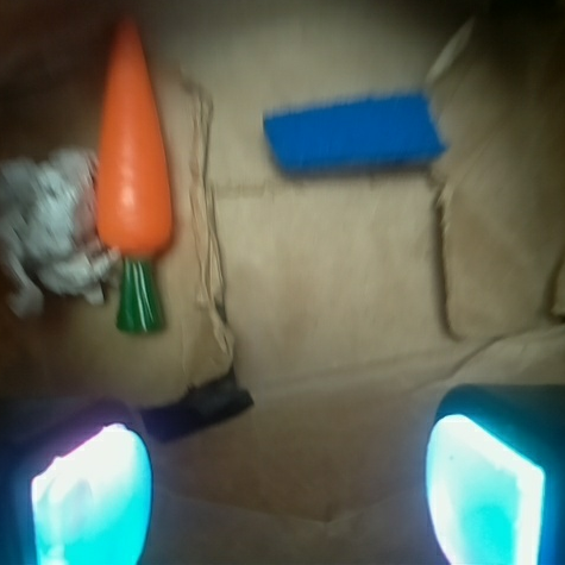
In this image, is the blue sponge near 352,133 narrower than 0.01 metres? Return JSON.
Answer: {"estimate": false}
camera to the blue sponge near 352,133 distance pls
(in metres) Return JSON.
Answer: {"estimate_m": 0.156}
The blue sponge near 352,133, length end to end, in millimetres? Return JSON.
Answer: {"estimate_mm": 68}
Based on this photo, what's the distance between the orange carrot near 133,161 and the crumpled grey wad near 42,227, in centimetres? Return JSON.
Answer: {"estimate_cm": 4.2}
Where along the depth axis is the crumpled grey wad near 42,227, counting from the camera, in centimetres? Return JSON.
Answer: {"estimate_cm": 13.7}
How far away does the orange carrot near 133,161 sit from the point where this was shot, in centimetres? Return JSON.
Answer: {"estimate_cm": 15.0}
